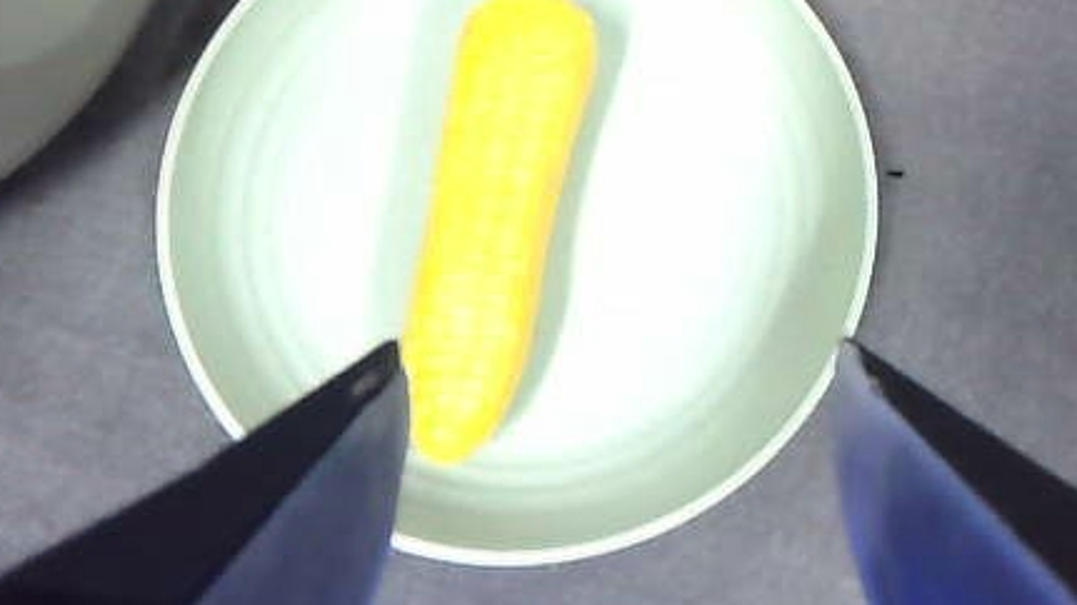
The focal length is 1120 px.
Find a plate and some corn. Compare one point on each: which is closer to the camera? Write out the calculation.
Plate: pixel (763, 158), depth ≈ 33.8 cm
Corn: pixel (496, 218), depth ≈ 29.6 cm
Comparison: 29.6 < 33.8
Closer: corn
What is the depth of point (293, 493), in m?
0.091
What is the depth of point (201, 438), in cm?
31.9
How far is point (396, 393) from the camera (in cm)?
11.3
